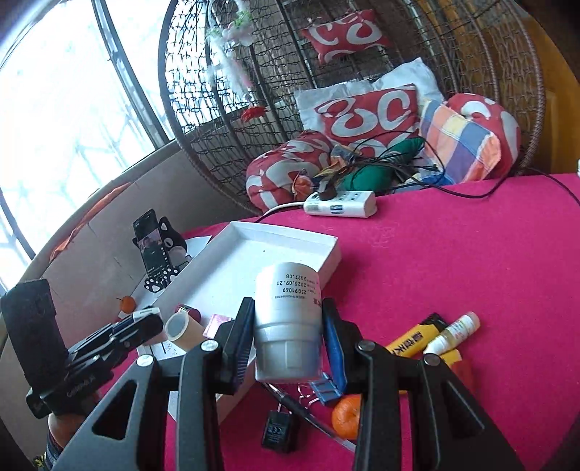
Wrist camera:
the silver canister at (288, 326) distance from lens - 9.6 cm
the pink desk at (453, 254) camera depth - 22.5 cm
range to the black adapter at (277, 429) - 15.2 cm
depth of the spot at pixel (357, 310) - 24.0 cm
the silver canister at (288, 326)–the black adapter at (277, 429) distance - 14.3 cm
